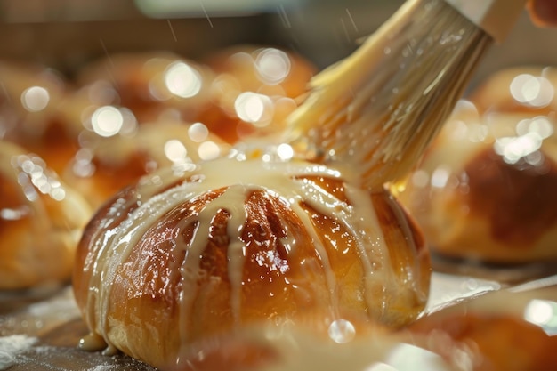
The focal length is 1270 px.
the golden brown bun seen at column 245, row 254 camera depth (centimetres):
32.4
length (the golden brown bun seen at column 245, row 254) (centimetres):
9.2
